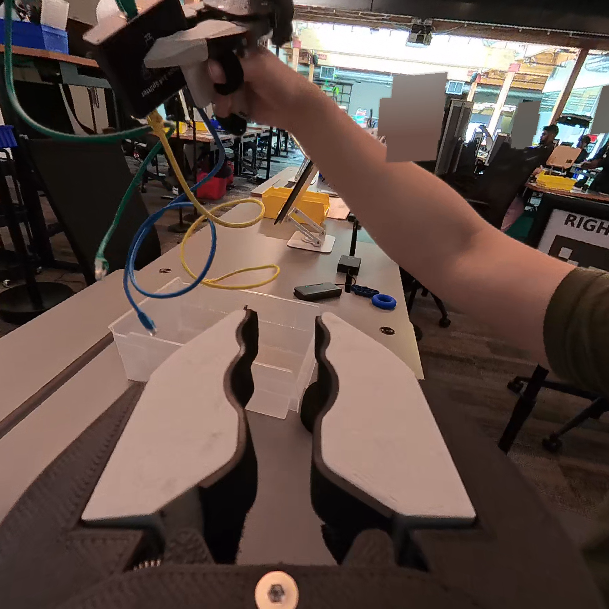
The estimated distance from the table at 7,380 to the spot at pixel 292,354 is 46 centimetres.
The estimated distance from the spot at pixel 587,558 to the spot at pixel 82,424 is 59 centimetres.
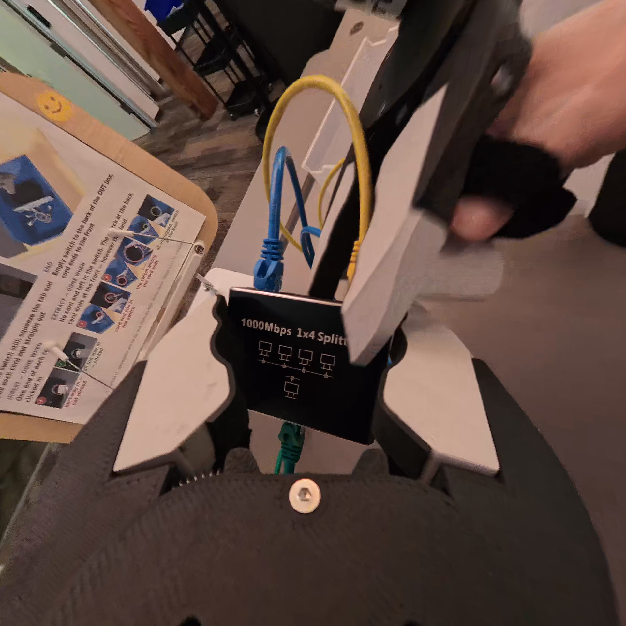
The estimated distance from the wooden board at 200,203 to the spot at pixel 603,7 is 36 centimetres.
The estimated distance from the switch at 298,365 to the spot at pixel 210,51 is 272 centimetres.
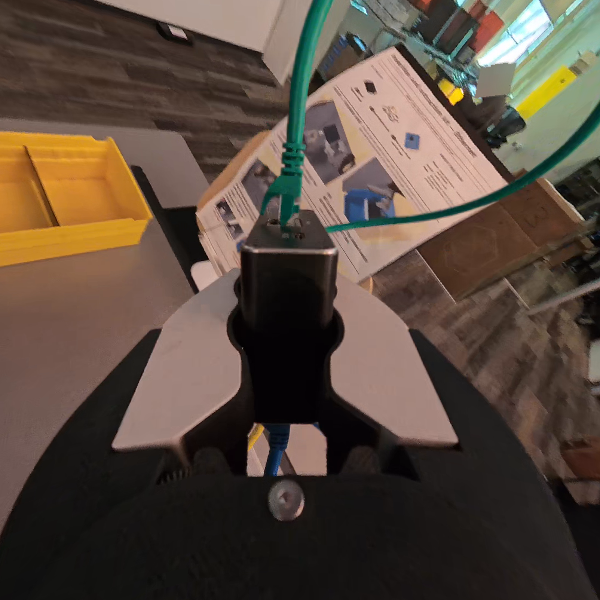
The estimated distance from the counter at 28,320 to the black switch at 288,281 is 59 centimetres.
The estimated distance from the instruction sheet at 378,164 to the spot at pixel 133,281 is 50 centimetres.
